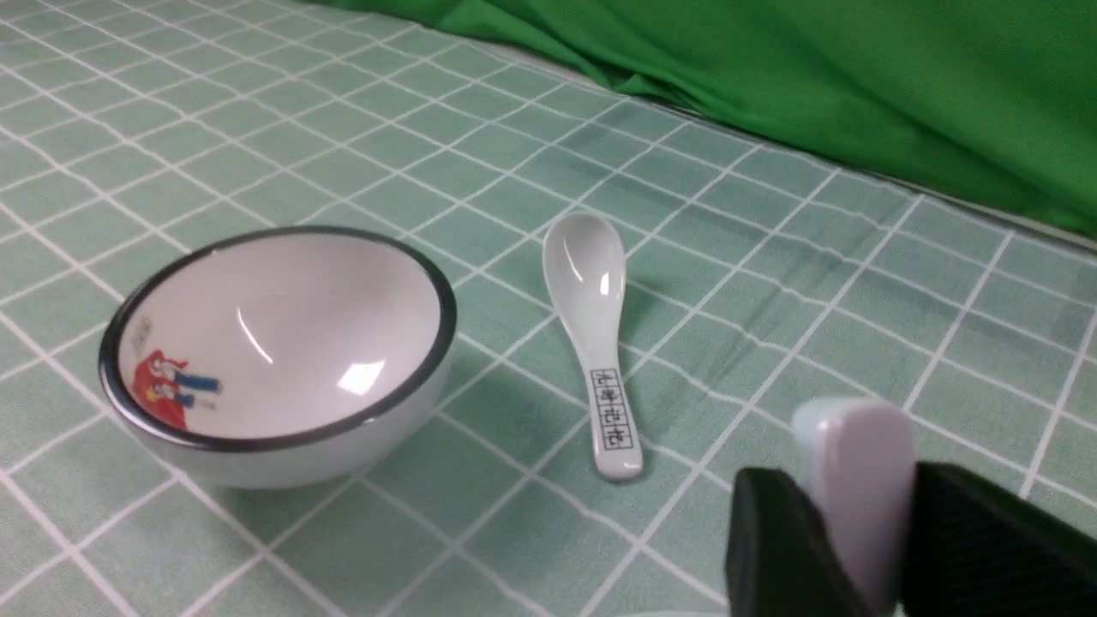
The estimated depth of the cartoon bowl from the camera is 29.7 cm.
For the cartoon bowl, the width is 10.9 cm.
